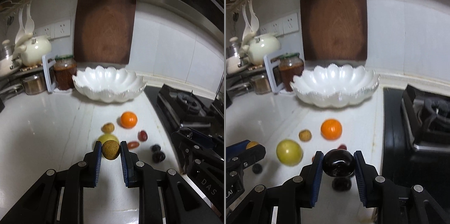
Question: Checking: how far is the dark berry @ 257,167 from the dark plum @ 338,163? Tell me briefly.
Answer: approx 19.1 cm

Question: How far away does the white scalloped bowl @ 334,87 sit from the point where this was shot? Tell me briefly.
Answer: Approximately 48.7 cm.

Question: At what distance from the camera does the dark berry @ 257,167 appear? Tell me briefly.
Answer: About 19.7 cm from the camera.

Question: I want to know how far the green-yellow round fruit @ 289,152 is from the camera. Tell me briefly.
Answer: Approximately 20.0 cm.

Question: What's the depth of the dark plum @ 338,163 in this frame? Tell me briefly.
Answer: Somewhere near 10.3 cm.

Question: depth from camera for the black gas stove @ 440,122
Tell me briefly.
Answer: Roughly 22.1 cm.

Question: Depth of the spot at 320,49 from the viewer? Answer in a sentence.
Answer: I'd say 49.2 cm.

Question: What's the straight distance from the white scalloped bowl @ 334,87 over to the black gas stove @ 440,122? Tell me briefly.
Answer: ~37.4 cm

